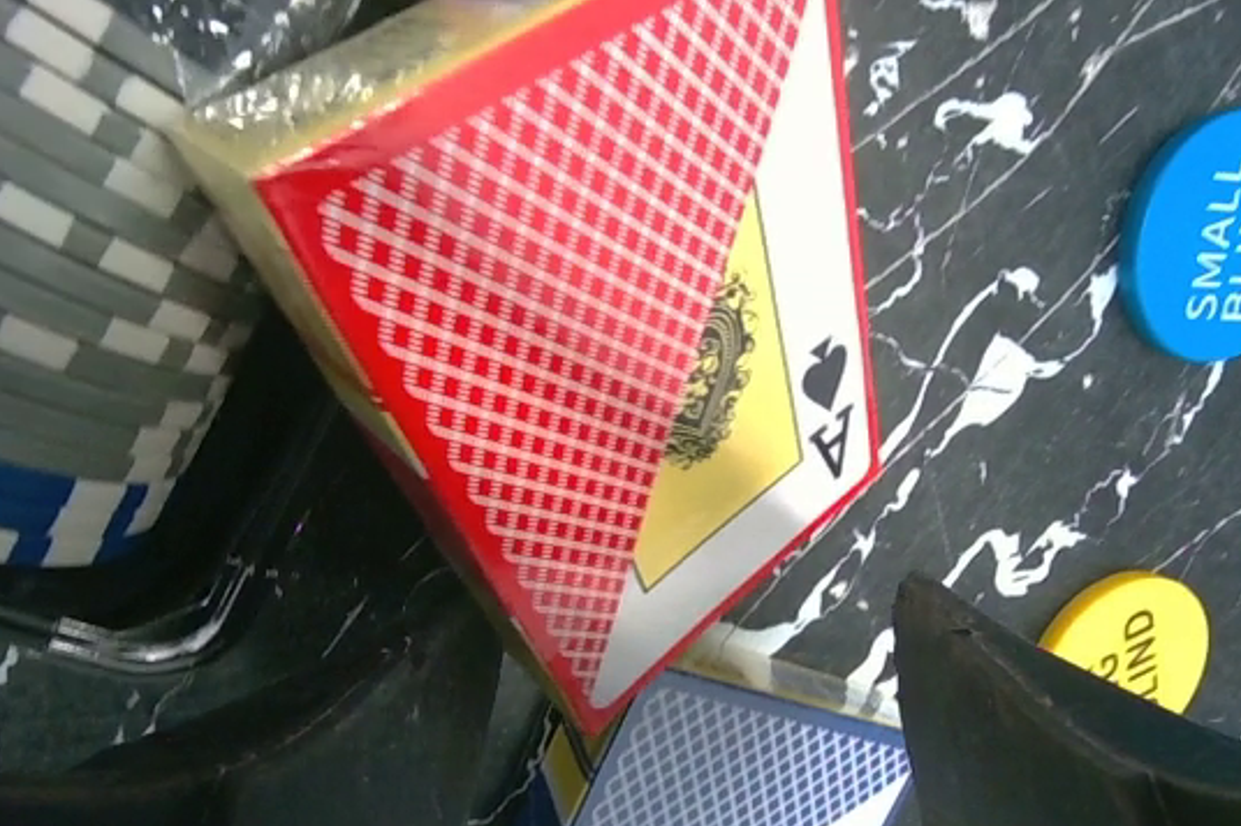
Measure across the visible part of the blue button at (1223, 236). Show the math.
Physical size ≈ 5.0 cm
Edges: (1223, 112), (1223, 359)
Apparent size = 359 - 112 = 247 px
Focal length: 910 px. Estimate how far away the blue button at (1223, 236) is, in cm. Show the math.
Distance from the camera = focal length × physical size / apparent size = 910 × 5.0 / 247 = 18.4 cm
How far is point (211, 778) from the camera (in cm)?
6.7
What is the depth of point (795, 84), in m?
0.099
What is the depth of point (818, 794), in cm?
16.8
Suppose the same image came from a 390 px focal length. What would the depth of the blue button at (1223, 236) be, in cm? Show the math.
Distance from the camera = focal length × physical size / apparent size = 390 × 5.0 / 247 = 7.9 cm
